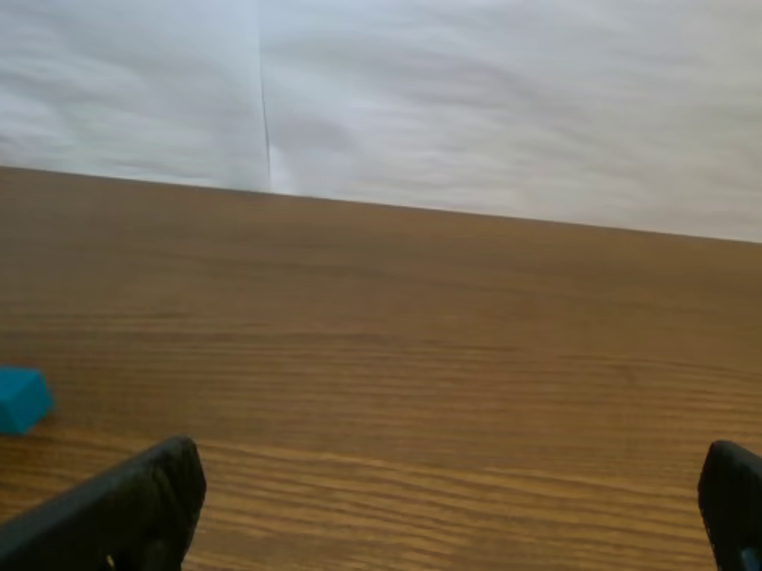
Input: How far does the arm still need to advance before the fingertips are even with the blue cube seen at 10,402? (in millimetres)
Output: About 149 mm.
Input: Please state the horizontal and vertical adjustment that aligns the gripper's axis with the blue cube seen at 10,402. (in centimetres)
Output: It's 25.1 cm left and 11.9 cm down in the gripper's frame.
